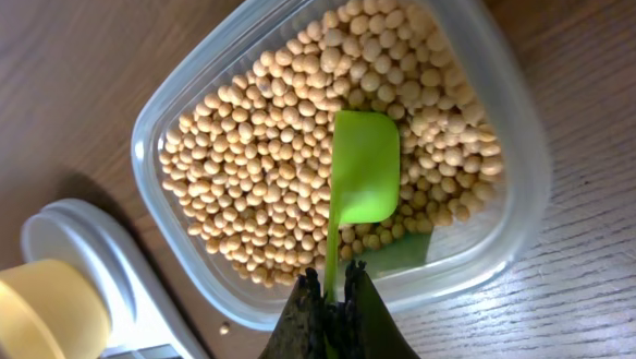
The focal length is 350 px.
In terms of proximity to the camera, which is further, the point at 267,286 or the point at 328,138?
the point at 267,286

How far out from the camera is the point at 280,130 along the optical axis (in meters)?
0.154

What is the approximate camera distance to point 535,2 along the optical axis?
13.8 centimetres

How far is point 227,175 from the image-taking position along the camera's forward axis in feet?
0.546

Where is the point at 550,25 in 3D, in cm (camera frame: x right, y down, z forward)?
(9.4, -6.2, 13.9)

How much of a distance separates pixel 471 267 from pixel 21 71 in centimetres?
39.7

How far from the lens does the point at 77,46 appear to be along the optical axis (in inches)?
10.71

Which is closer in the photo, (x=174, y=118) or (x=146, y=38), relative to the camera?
(x=174, y=118)

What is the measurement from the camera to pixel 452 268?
11.5cm

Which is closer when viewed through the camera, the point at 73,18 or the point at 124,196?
the point at 73,18

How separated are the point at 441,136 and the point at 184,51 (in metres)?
0.178

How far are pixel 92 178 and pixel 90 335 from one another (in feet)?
0.439

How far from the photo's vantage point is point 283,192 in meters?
0.160

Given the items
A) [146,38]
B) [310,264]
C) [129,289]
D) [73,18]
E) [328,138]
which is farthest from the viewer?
[129,289]

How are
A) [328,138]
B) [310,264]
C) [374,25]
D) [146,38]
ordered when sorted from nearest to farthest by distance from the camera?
[374,25], [328,138], [310,264], [146,38]

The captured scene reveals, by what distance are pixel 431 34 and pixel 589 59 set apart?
77 mm

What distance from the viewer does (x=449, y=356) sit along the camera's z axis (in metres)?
0.211

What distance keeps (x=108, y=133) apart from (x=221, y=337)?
19.8 cm

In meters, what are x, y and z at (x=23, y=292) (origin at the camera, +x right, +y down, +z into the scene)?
(-0.220, 0.085, 0.267)

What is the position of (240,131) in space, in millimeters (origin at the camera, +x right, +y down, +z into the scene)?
(-34, -21, 155)

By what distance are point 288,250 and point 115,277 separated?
205 mm

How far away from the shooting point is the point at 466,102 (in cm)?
11.5

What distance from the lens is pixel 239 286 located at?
0.580 feet
